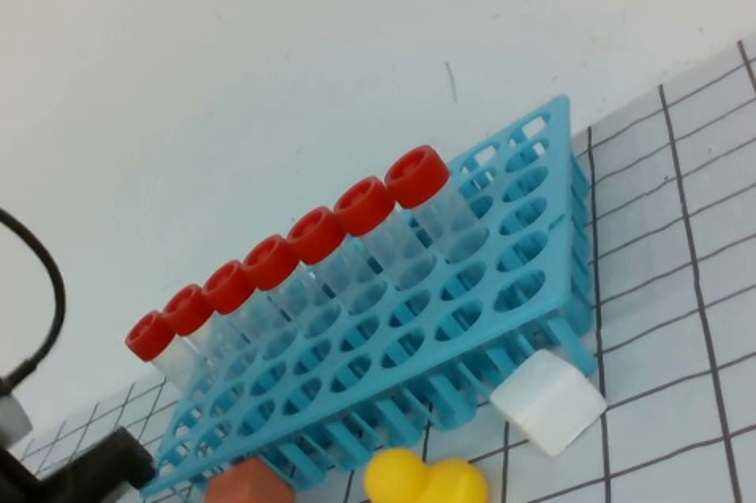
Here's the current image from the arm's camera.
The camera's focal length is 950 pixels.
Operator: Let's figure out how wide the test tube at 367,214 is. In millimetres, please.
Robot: approx. 24 millimetres
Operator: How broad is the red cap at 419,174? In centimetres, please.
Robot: approx. 2.7 centimetres
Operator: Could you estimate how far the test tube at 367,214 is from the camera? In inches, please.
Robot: approx. 17.9 inches
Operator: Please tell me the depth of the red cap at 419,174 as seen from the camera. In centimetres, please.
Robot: approx. 43.8 centimetres
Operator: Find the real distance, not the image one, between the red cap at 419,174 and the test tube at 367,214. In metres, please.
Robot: approx. 0.032 metres
